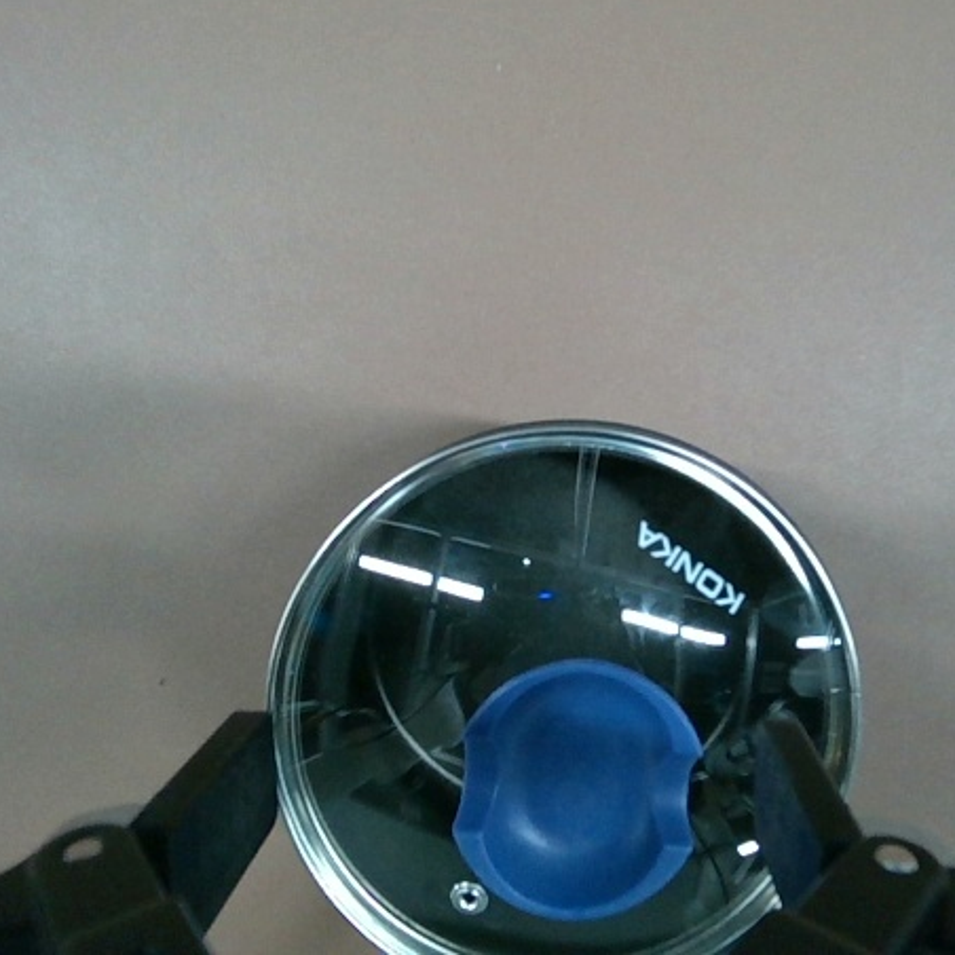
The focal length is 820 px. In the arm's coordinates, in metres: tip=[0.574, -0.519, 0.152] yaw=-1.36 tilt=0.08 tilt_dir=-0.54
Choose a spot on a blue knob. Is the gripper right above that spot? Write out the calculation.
Blue knob: pixel (579, 791)
Where the gripper would land: (518, 728)
Gap right in the image ~ 0.014 m
Gap up in the image ~ -0.015 m
Image right, in the arm's axes = (cos(yaw), sin(yaw)) = (cos(-1.36), sin(-1.36)) = (0.209, -0.978)
Image up, in the arm's axes = (-sin(yaw), cos(yaw)) = (0.978, 0.209)
Move = gap right * image right + gap up * image up = 0.014 * (0.209, -0.978) + (-0.015) * (0.978, 0.209) = (-0.012, -0.017) m
New position = tip + move = (0.574, -0.519) + (-0.012, -0.017) = (0.562, -0.536) m
Length of the move = sqrt((-0.012)**2 + (-0.017)**2) = 0.021 m
Lined up (within 0.02 m)? 0.021 >= 0.02, so no
